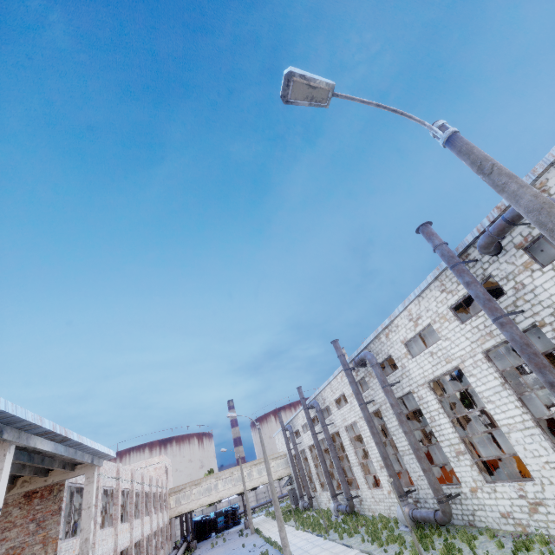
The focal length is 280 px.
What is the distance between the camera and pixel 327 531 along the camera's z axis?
74.9ft

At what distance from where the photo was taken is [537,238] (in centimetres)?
1073

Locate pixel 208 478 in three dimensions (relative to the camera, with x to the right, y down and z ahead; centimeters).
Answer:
(-1103, 3213, 4441)

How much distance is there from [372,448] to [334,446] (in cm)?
837

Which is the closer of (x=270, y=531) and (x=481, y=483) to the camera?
(x=481, y=483)

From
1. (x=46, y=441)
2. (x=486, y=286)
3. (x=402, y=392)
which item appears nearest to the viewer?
(x=46, y=441)

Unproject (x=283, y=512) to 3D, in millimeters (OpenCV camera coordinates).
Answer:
(852, 35581, 41938)

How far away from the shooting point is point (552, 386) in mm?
9695

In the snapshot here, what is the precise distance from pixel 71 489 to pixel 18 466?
8993mm

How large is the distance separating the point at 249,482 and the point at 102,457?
133 ft

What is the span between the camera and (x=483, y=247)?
11.5 metres

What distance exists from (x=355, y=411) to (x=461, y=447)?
34.7ft

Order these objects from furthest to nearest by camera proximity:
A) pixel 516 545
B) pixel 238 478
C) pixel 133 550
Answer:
1. pixel 238 478
2. pixel 133 550
3. pixel 516 545

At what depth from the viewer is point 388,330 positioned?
1930cm

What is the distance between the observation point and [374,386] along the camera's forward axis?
2167 cm

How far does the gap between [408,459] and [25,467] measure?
21063 millimetres

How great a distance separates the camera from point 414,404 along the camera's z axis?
4191 cm

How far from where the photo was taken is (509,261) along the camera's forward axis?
11.7 metres

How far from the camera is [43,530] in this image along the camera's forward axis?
38.6ft

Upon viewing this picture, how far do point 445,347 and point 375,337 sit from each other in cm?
580

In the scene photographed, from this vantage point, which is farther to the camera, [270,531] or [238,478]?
[238,478]

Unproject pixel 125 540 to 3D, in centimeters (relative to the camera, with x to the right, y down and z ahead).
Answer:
(-1099, 1901, 2005)
